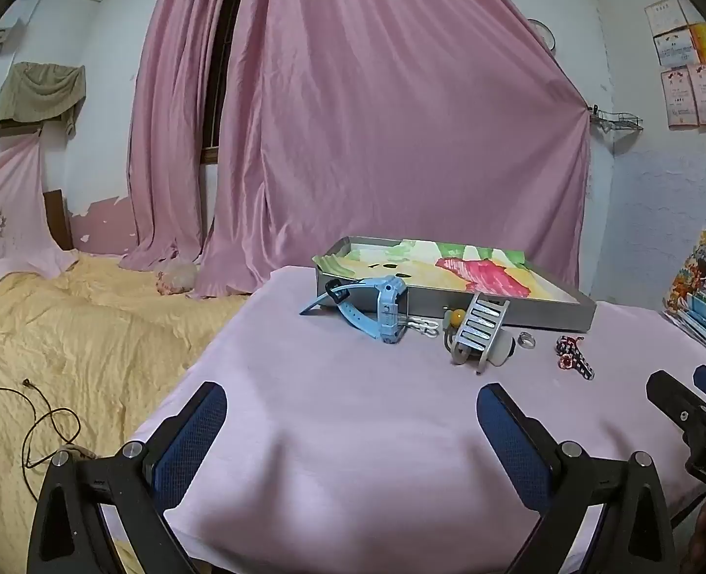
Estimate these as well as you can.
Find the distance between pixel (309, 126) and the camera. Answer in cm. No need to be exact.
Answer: 99
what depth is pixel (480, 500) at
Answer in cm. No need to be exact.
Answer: 12
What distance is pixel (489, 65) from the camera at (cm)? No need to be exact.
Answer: 87
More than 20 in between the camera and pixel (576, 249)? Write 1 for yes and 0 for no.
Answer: 1
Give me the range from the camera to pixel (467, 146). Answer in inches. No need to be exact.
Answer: 40
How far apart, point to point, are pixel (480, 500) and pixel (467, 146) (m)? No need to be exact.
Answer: 1.16
